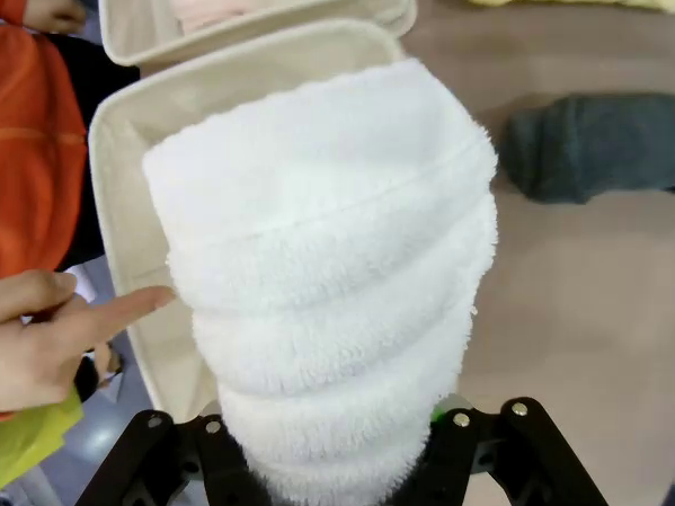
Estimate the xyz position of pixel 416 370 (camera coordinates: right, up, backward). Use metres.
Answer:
(0.017, -0.026, -0.086)

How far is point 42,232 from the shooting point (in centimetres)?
39.7

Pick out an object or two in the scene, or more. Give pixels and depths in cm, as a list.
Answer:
- white towel (330, 284): 7.5 cm

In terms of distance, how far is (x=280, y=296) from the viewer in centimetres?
7.5

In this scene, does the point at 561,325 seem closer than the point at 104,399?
Yes

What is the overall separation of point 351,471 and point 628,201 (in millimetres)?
335

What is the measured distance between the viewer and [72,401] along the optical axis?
130.0cm

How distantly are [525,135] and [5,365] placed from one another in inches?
13.51

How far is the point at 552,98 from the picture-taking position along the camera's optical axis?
0.29 metres

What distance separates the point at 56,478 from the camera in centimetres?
217.5

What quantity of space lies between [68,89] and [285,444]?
0.55 m

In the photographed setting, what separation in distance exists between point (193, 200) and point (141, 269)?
9.53 inches

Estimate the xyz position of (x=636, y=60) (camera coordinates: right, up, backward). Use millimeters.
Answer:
(259, 166, -256)

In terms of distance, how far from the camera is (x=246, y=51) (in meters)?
0.21

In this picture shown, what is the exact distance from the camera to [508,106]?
0.30 metres

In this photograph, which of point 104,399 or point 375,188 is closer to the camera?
point 375,188

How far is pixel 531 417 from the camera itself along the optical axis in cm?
9.8

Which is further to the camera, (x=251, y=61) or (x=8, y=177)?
(x=8, y=177)
